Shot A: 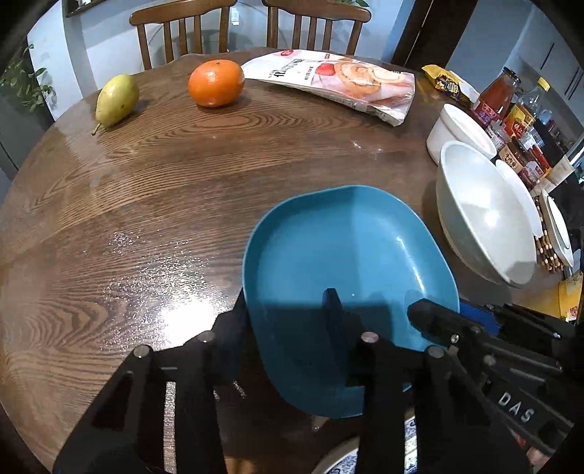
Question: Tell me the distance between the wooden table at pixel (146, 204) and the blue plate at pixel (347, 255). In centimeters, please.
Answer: 15.4cm

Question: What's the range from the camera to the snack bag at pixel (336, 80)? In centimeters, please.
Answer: 20.2cm

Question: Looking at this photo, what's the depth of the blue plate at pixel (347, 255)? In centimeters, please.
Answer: 14.2cm

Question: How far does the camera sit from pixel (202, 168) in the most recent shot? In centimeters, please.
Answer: 16.6cm

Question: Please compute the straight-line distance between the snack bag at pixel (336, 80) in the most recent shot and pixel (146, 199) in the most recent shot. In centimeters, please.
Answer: 22.7cm

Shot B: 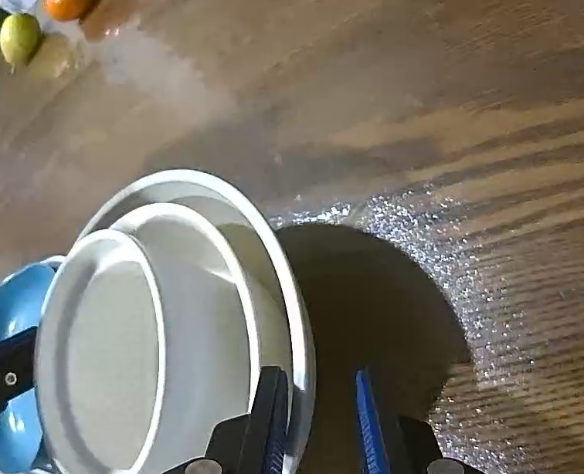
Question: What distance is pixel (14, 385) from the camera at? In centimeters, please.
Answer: 17.3cm

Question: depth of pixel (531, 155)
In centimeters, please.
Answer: 15.2cm

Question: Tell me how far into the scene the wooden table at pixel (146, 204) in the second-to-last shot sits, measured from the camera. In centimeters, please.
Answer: 14.5cm

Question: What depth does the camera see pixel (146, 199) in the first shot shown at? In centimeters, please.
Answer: 14.7cm

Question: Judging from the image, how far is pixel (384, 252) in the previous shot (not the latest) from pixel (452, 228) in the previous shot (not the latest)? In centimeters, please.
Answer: 5.4cm

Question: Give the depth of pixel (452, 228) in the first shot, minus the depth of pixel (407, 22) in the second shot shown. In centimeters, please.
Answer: -7.0cm

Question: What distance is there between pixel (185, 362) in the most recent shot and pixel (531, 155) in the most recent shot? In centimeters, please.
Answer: 13.2cm

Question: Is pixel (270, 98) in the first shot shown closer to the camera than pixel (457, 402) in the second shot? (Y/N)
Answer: N

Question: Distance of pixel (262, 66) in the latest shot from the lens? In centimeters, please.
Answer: 24.3cm

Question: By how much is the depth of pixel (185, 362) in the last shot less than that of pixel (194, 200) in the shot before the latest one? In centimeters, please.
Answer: 3.5cm

